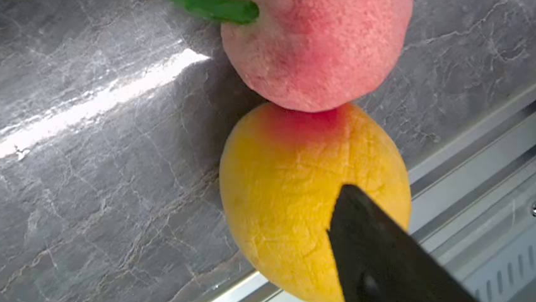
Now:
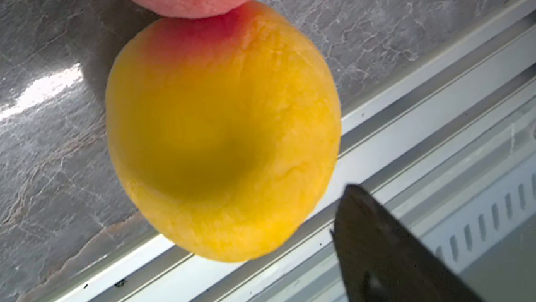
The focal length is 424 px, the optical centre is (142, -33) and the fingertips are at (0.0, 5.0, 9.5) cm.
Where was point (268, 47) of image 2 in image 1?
[363, 136]
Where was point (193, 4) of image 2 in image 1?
[319, 104]
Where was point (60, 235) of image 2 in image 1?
[161, 282]
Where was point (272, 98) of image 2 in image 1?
[371, 177]
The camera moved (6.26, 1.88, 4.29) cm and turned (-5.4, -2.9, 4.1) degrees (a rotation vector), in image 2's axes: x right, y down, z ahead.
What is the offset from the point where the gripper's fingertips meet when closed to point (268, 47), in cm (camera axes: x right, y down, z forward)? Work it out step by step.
Match in image 1: (363, 136)
Lens distortion: small
With the camera's turn undone = (363, 136) rotated by (5.4, 2.9, -4.1) degrees = (394, 79)
Disparity in x = 394 - 268 = 126 px
Pixels from centre = 394 - 142 = 252 px
Depth = (focal length · move right - pixels from centre · move ahead) / disparity = (424 · 6.26 - 252 · 4.29) / 126 = (2654.24 - 1081.08) / 126 = 1573.16 / 126 = 12.5 cm
Right of the camera ≈ 3.7 cm
Down from the camera ≈ 2.2 cm
From the fingertips = (right, down, depth) - fingertips = (3.7, 2.2, 12.5) - (0.0, 5.0, 9.5) = (3.7, -2.8, 3.0) cm
Is that point where the fingertips would close? no
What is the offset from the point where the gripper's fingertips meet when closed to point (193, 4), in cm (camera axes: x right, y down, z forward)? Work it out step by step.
Match in image 1: (319, 104)
Lens distortion: small
With the camera's turn undone = (319, 104) rotated by (5.4, 2.9, -4.1) degrees = (348, 50)
Disparity in x = 348 - 193 = 155 px
Pixels from centre = 348 - 142 = 206 px
Depth = (focal length · move right - pixels from centre · move ahead) / disparity = (424 · 6.26 - 206 · 4.29) / 155 = (2654.24 - 883.74) / 155 = 1770.5 / 155 = 11.4 cm
Right of the camera = (x - centre x) · depth / focal length = (193 - 142) · 11.4 / 424 = 1.4 cm
Down from the camera = (y - centre y) · depth / focal length = (4 - (-33)) · 11.4 / 424 = 1.0 cm
From the fingertips = (right, down, depth) - fingertips = (1.4, 1.0, 11.4) - (0.0, 5.0, 9.5) = (1.4, -4.0, 1.9) cm
Is that point where the fingertips would close? no
